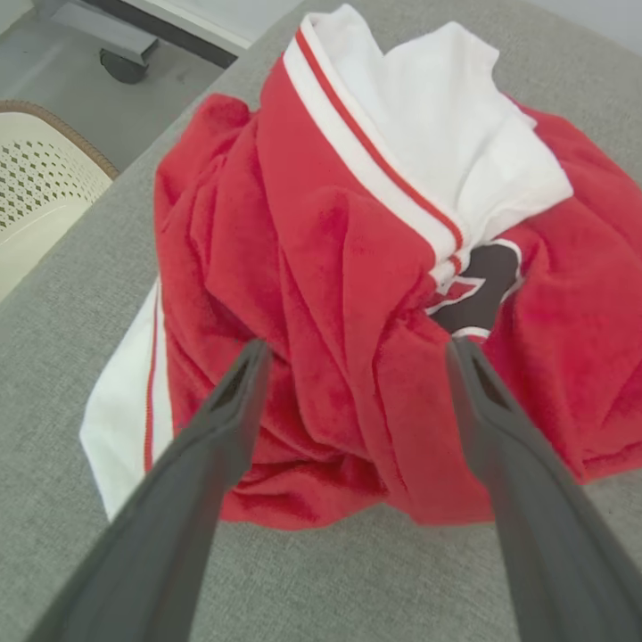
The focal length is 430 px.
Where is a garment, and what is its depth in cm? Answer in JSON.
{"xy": [393, 215], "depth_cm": 14.2}
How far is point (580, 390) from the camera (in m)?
0.145
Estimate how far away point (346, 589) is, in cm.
15.3
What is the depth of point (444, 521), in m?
0.129
